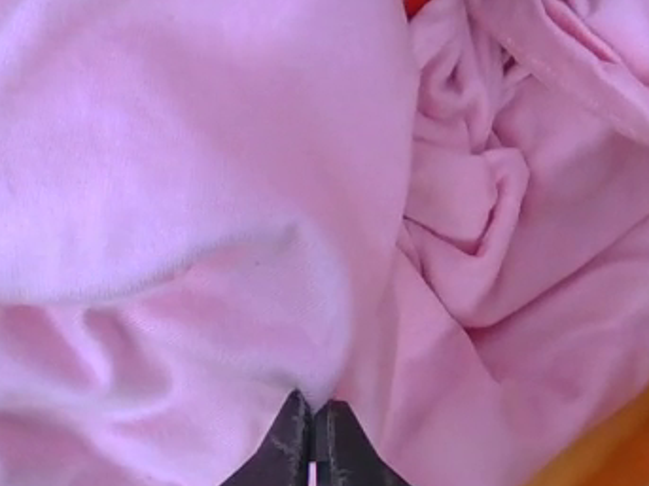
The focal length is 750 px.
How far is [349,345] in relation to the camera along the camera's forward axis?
0.139 m

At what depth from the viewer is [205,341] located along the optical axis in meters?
0.137

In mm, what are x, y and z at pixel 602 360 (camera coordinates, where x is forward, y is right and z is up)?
(199, 76, -32)

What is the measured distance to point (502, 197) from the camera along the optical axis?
0.200m

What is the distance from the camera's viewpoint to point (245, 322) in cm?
13.7

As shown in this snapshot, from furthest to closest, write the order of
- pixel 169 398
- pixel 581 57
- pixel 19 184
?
pixel 581 57 > pixel 169 398 > pixel 19 184

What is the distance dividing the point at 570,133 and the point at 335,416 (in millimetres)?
112

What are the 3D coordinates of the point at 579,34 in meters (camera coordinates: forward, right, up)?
(0.183, 0.061, 0.050)

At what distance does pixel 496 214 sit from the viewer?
0.199 metres

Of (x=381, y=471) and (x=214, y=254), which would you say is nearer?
(x=381, y=471)

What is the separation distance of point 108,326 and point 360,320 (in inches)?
1.86

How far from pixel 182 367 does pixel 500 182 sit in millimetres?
104

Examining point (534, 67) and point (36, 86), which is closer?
point (36, 86)

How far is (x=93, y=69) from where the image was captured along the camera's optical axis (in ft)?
0.422

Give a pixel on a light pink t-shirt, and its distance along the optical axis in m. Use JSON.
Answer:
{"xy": [165, 148], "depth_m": 0.126}

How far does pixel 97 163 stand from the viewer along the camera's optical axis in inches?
4.86

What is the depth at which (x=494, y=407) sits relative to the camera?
192mm
